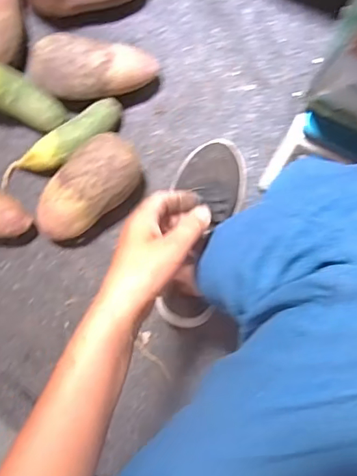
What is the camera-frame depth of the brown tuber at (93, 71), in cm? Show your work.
Opposite edges: (28, 55), (158, 79)
Real size across the view ≈ 17.2 cm
Apparent size = √((158 - 28)² + (79 - 55)²) = 132 px
Focal length ≈ 500 px
Depth = focal length × real size / apparent size = 500 × 17.2 / 132 = 65.2 cm
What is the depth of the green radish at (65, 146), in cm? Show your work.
Opposite edges: (0, 186), (120, 104)
Real size across the view ≈ 19.6 cm
Apparent size = √((120 - 0)² + (186 - 104)²) = 145 px
Depth = focal length × real size / apparent size = 500 × 19.6 / 145 = 67.6 cm
